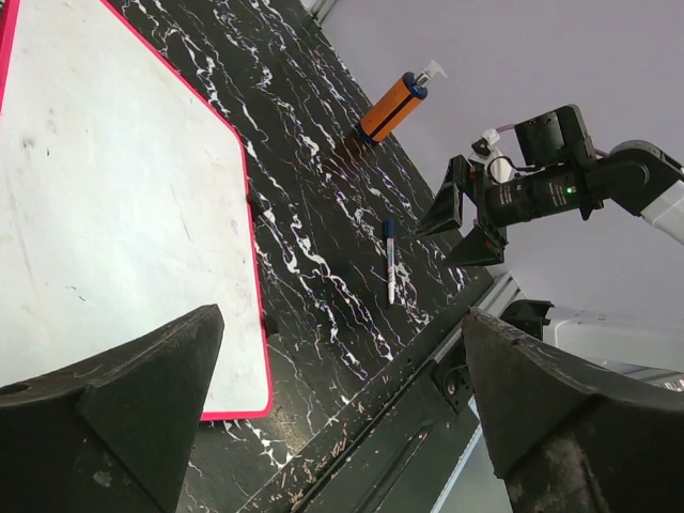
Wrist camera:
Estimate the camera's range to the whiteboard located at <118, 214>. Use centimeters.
29.6 centimeters

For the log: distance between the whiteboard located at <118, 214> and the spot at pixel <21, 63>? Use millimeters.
106 millimeters

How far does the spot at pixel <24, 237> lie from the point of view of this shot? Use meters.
0.224 meters

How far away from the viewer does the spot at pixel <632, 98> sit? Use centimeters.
68.8 centimeters

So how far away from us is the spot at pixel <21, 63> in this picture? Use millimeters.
258 millimeters

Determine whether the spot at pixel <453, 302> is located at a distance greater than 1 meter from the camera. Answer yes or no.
no

